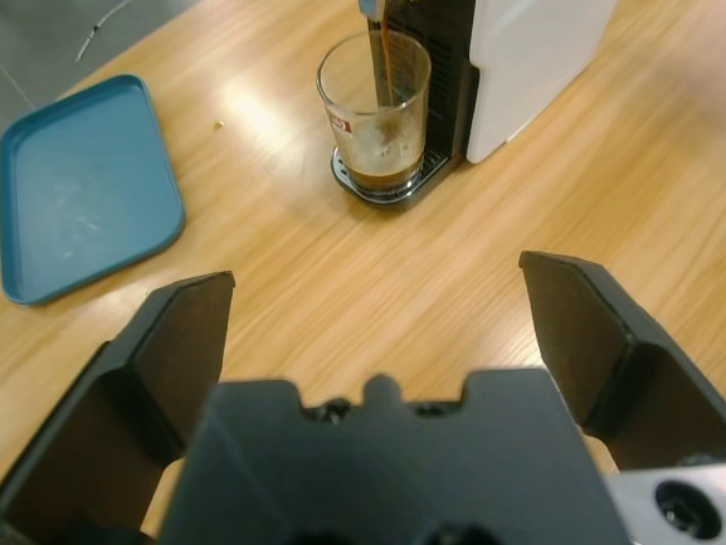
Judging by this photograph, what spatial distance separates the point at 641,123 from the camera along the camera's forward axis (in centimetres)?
32.9

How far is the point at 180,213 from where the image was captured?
33.9 centimetres

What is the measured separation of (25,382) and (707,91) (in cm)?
64.3

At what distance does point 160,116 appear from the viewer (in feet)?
1.343

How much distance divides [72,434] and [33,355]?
334mm

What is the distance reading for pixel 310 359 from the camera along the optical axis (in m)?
0.278

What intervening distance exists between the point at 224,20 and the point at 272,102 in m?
0.158

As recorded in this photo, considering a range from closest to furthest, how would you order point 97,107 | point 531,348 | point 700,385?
1. point 700,385
2. point 531,348
3. point 97,107

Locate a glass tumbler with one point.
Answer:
(371, 112)

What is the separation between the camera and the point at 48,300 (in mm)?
325

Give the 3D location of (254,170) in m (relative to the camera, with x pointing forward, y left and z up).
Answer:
(0.362, 0.101, 0.095)

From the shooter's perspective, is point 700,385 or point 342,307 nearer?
point 700,385

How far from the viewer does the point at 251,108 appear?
396 millimetres

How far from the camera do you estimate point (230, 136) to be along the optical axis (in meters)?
0.384

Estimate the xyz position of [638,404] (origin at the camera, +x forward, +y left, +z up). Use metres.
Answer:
(0.072, -0.056, -0.027)

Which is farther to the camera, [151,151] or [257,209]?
[151,151]

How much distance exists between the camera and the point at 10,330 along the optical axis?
32.2 centimetres

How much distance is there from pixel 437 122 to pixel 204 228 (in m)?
0.217
